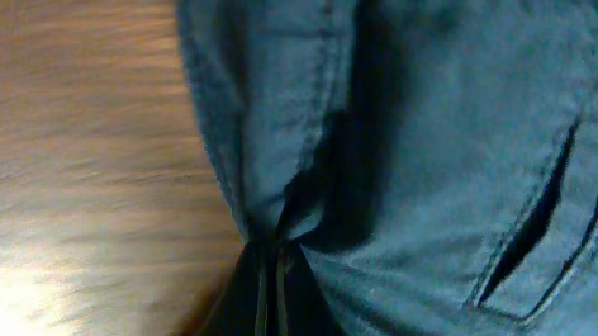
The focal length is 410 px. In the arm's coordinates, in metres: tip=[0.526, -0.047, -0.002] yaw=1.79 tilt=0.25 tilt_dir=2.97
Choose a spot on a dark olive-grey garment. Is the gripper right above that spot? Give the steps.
Dark olive-grey garment: pixel (431, 48)
Spot straight below the gripper: (268, 238)
Gap right in the picture ≈ 0.040 m
Gap up in the picture ≈ 0.048 m
Picture right, in the arm's axes = (cos(yaw), sin(yaw)) = (cos(1.79), sin(1.79)) = (-0.217, 0.976)
Picture up, in the arm's axes = (-sin(yaw), cos(yaw)) = (-0.976, -0.217)
Move = gap right × picture right + gap up × picture up = 0.040 × (-0.217, 0.976) + 0.048 × (-0.976, -0.217) = (-0.056, 0.029) m
Target = tip + move = (0.526, -0.047) + (-0.056, 0.029) = (0.470, -0.018) m
Distance to move = √((-0.056)² + 0.029²) = 0.063 m
Lined up (within 0.02 m)? 0.063 ≥ 0.02, so no
